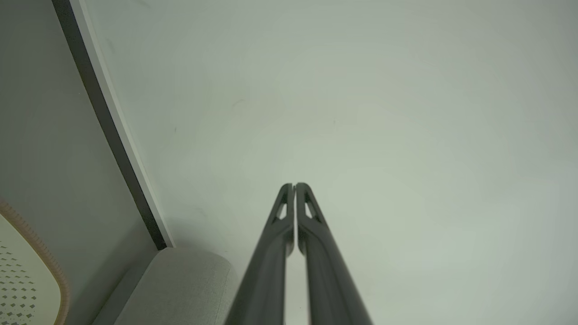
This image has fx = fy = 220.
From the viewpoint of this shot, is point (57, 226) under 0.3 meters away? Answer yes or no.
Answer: No
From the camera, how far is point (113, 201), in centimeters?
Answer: Approximately 61.8 centimeters
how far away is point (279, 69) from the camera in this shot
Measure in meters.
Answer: Approximately 0.502 meters
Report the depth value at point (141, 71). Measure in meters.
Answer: Approximately 0.506 meters
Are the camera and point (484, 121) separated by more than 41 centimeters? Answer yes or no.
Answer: Yes
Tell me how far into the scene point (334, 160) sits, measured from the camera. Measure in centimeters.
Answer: Approximately 62.3 centimeters
